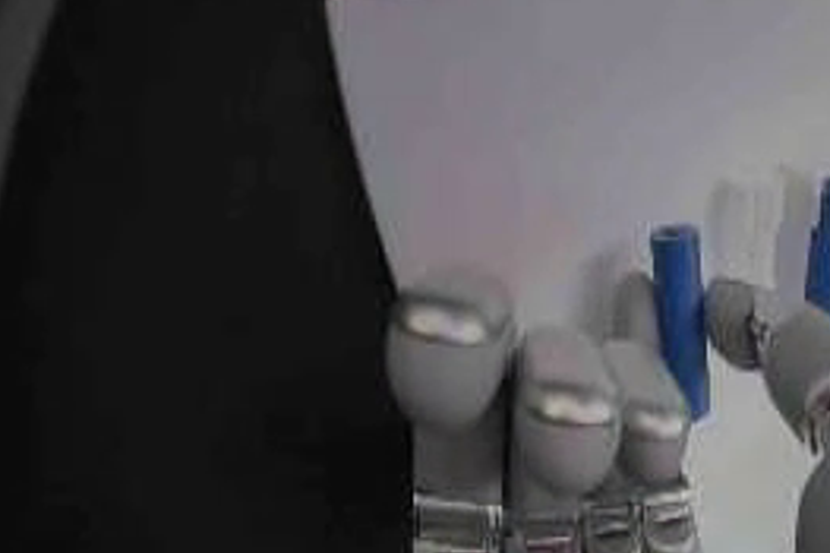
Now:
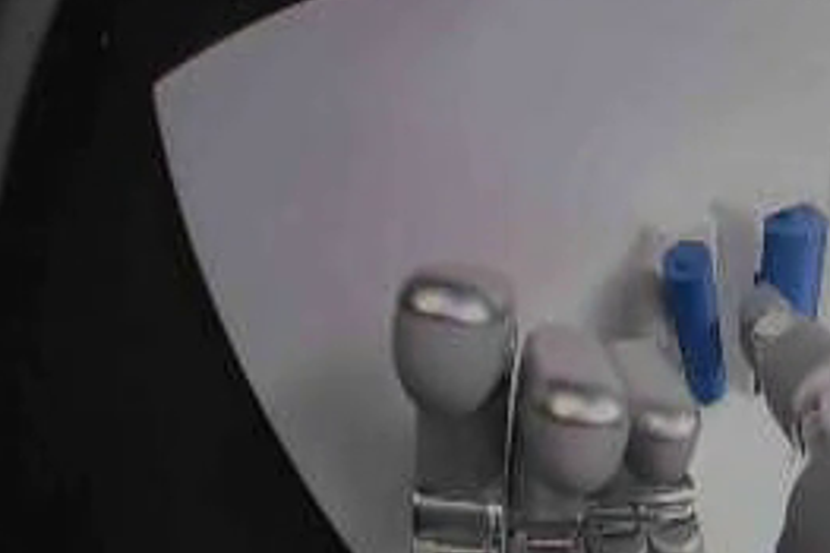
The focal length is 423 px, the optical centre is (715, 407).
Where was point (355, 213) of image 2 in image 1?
[497, 140]
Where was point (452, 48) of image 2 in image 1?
[587, 13]
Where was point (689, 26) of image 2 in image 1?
[767, 14]
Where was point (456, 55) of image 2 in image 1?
[589, 19]
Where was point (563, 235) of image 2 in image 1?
[662, 180]
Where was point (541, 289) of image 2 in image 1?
[641, 224]
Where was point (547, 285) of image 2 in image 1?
[646, 222]
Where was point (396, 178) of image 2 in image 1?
[534, 115]
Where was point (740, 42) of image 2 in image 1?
[805, 30]
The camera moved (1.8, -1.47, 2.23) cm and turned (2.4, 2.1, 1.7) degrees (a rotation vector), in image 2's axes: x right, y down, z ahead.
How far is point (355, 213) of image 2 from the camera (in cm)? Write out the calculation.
In image 1: (497, 140)
Lens distortion: too large to triangulate
Estimated depth ≈ 6.7 cm
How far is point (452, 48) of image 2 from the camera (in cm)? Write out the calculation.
In image 1: (587, 13)
Lens distortion: too large to triangulate
Estimated depth ≈ 6.8 cm
